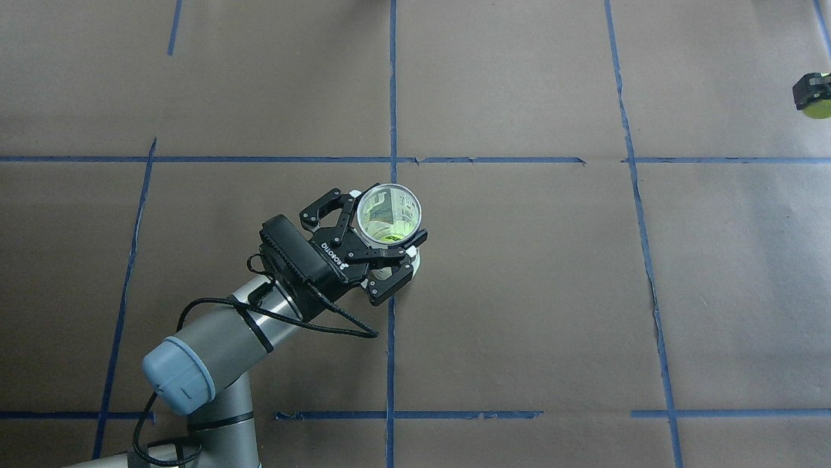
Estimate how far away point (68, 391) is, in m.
0.762
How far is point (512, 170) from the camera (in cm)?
89.4
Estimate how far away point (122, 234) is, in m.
0.851
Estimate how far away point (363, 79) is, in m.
0.955
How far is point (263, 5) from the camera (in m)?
1.018
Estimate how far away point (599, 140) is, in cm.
91.8
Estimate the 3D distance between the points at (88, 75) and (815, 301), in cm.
124.8
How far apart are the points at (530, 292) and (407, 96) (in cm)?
39.4
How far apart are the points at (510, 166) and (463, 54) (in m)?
0.237
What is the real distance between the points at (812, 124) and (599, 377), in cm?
59.2
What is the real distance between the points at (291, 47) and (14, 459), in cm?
75.7
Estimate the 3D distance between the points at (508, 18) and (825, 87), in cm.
50.6
